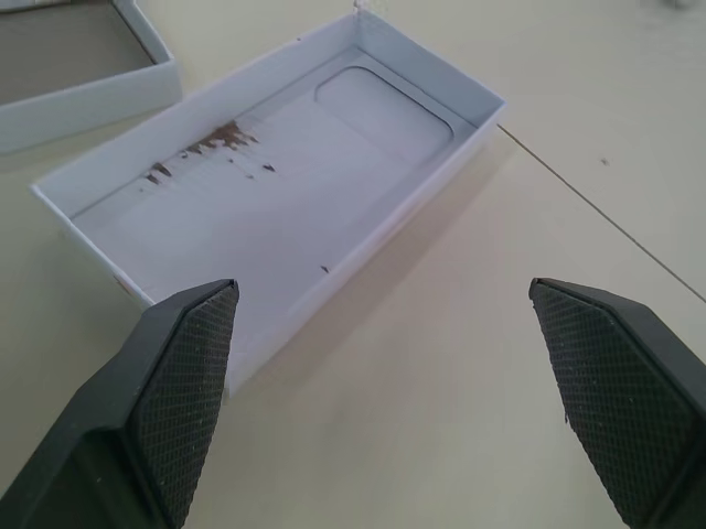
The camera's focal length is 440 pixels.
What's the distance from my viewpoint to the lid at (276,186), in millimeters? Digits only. 208
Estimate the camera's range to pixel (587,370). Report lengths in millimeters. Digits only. 79
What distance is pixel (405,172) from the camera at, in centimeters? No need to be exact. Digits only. 23
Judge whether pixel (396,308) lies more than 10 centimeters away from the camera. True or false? True
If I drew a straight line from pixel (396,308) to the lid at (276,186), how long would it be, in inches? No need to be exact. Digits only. 3
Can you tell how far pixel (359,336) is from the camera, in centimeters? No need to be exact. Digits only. 18
